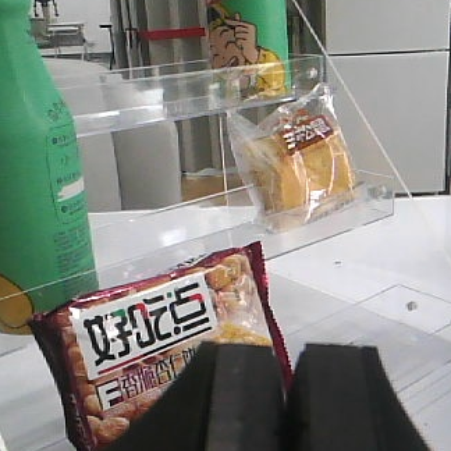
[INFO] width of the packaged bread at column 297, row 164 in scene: 3.3 inches.
